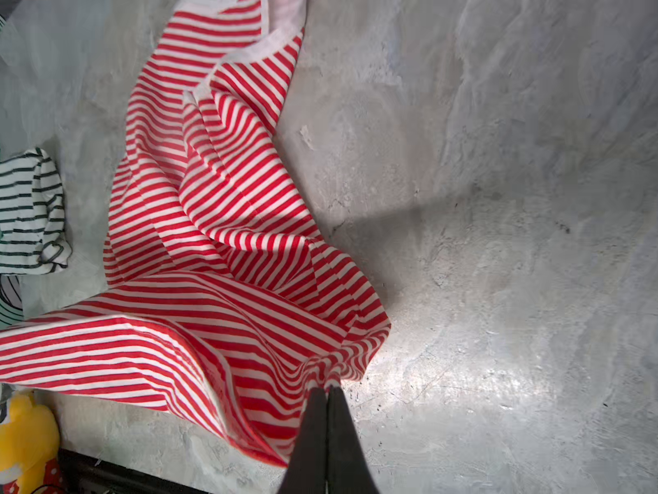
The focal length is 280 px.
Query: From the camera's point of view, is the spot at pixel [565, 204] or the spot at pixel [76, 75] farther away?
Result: the spot at pixel [76, 75]
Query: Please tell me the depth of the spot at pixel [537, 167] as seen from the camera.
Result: 0.170 meters
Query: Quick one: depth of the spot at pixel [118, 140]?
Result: 0.351 meters
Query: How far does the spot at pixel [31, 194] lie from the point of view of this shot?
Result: 0.401 meters
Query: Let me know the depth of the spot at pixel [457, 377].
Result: 0.196 meters
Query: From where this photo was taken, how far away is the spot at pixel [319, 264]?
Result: 0.212 meters
